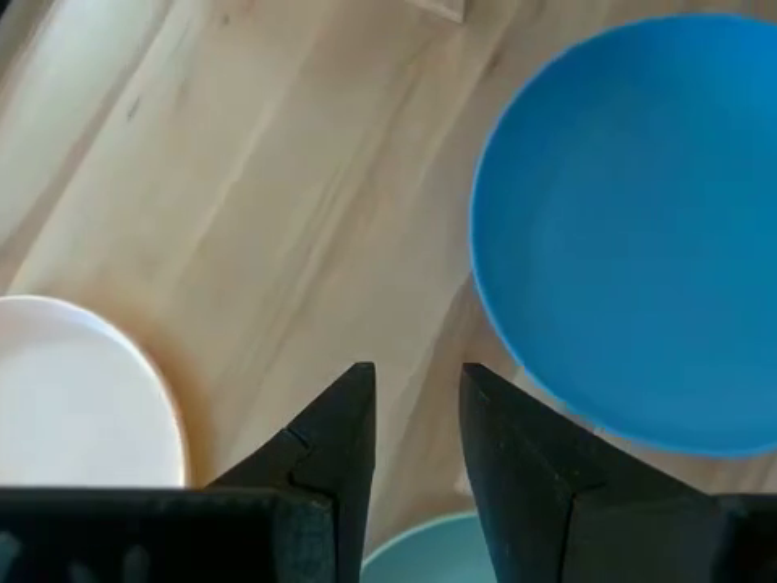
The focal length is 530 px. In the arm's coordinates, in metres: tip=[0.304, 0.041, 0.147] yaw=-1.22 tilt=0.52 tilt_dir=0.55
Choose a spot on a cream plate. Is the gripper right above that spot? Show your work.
Cream plate: pixel (16, 397)
Where the gripper would land: (432, 383)
Error right in the image ~ -0.227 m
Error up in the image ~ -0.007 m
Image right, in the arm's axes = (cos(yaw), sin(yaw)) = (cos(-1.22), sin(-1.22)) = (0.344, -0.939)
Image up, in the arm's axes = (-sin(yaw), cos(yaw)) = (0.939, 0.344)
Move = error right * image right + error up * image up = -0.227 * (0.344, -0.939) + (-0.007) * (0.939, 0.344) = (-0.085, 0.211) m
Goal = tip + move = (0.304, 0.041) + (-0.085, 0.211) = (0.219, 0.252) m
Length of the move = sqrt((-0.085)**2 + 0.211**2) = 0.227 m
Lined up (within 0.02 m)? 0.227 >= 0.02, so no
